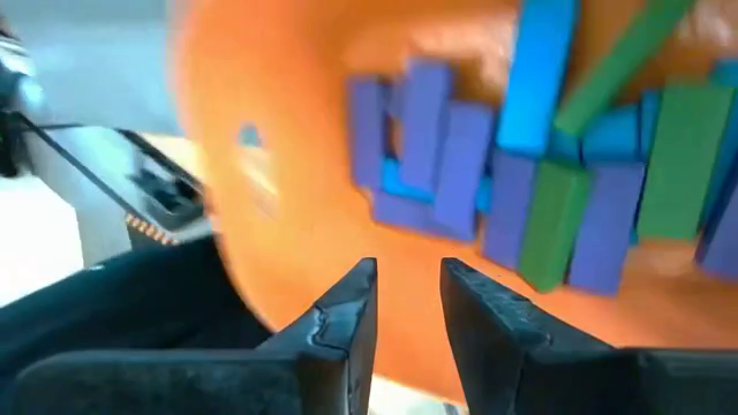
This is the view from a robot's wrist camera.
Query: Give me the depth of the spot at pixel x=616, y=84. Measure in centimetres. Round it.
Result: approx. 18 cm
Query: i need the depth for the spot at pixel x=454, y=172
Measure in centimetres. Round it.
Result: approx. 23 cm
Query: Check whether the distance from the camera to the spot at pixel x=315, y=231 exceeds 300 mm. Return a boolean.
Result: false
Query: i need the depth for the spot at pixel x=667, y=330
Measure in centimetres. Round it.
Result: approx. 20 cm
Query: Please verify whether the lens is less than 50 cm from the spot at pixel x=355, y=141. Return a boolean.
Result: true
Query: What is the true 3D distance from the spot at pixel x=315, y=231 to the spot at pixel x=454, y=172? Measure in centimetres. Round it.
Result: approx. 10 cm
